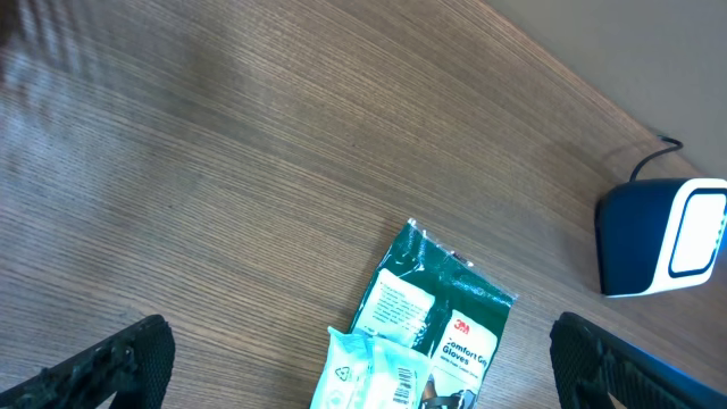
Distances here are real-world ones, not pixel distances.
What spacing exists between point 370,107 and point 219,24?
0.130 m

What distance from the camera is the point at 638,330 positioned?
40.4 centimetres

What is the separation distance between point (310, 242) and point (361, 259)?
4.3cm

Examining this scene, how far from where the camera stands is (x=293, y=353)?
263 mm

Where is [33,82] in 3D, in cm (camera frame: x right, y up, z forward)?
(-20.3, 7.6, 22.5)

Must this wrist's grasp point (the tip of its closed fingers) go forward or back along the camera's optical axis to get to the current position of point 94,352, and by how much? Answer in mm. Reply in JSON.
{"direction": "back", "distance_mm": 26}

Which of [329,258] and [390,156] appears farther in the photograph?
[390,156]

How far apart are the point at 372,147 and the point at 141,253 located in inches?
7.23

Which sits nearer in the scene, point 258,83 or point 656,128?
point 258,83

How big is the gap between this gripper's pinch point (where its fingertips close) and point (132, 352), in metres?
0.051

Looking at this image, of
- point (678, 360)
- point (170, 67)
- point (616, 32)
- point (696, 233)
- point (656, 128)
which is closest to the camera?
point (170, 67)

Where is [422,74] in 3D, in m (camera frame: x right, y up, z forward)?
(0.053, 0.119, 0.334)

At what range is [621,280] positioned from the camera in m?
0.363

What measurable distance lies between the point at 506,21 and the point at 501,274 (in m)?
0.261

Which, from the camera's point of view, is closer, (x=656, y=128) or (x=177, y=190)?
(x=177, y=190)

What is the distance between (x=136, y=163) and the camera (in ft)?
0.788

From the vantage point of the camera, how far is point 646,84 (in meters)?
0.399

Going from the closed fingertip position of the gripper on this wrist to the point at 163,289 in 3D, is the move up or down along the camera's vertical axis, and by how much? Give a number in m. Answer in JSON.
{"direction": "down", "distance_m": 0.020}

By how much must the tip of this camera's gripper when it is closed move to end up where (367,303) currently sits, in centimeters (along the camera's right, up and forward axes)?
(0.4, -4.1, 18.6)

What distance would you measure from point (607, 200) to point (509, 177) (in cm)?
11.5

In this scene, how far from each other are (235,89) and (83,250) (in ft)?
0.475

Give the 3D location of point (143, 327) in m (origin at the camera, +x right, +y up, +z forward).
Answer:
(-0.049, -0.027, 0.081)

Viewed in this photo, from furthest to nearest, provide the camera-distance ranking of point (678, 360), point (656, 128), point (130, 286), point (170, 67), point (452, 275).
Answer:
point (656, 128) > point (678, 360) > point (452, 275) > point (170, 67) > point (130, 286)

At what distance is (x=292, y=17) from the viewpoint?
294mm

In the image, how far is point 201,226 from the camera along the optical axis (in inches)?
9.86

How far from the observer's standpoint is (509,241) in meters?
0.349

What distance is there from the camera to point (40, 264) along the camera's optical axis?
0.706 ft
